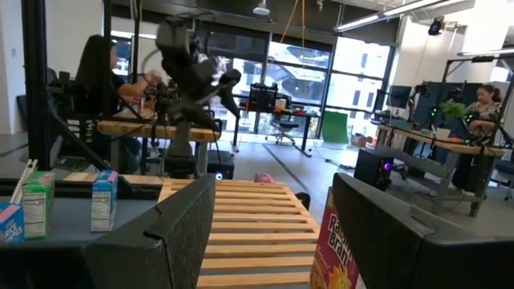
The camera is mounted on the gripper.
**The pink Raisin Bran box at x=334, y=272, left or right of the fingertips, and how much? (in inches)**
Around 2 in to the right.

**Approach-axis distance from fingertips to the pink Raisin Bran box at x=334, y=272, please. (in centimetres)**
About 6 cm.

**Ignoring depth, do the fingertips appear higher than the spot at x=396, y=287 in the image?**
Yes.

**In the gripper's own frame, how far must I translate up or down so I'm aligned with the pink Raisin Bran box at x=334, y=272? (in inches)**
Move 4 in down.

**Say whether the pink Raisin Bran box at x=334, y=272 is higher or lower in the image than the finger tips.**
In the image, the pink Raisin Bran box at x=334, y=272 appears lower than the finger tips.

